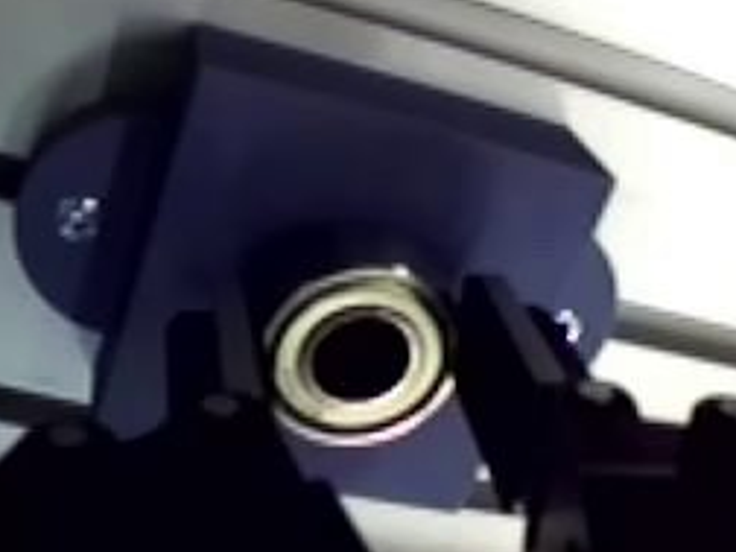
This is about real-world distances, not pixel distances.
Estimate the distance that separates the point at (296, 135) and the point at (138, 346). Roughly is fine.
0.04 metres

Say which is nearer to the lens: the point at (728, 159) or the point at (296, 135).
The point at (296, 135)

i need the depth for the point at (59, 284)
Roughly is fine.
0.20 metres

